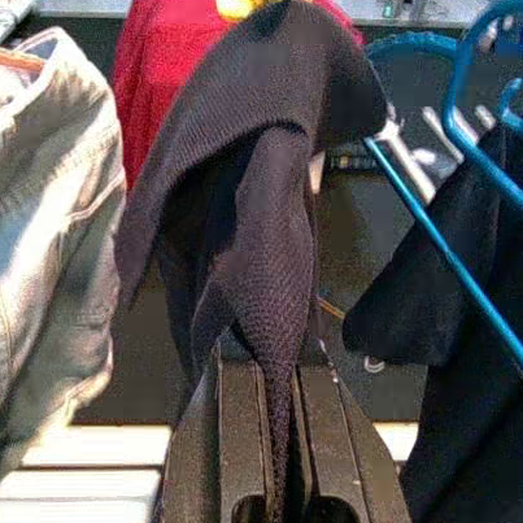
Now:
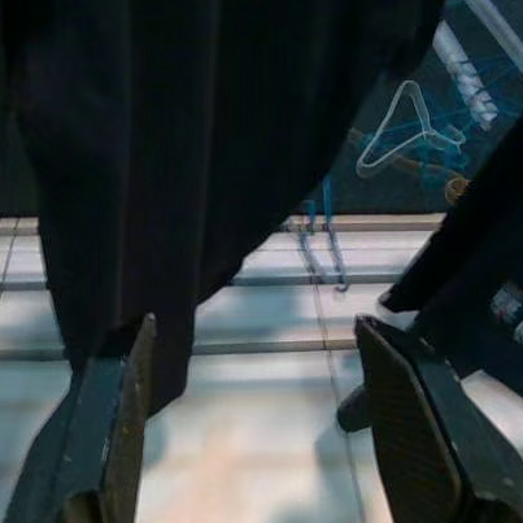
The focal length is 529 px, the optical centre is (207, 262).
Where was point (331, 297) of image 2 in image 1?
out of view
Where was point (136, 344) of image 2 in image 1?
on the gripper
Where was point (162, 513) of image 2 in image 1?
out of view
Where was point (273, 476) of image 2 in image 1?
out of view
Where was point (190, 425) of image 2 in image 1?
out of view
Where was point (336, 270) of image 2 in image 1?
hidden
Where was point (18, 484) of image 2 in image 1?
on the gripper
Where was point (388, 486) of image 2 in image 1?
on the gripper
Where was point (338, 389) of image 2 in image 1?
out of view
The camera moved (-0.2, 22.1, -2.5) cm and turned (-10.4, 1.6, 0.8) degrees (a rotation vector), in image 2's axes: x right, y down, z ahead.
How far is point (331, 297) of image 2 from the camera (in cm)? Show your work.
Same point in image 1: out of view, so can't triangulate
Depth by eye ≈ 85.7 cm
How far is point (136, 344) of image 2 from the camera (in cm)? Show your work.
Same point in image 1: it moves with the camera, so can't triangulate
Depth by eye ≈ 9.7 cm
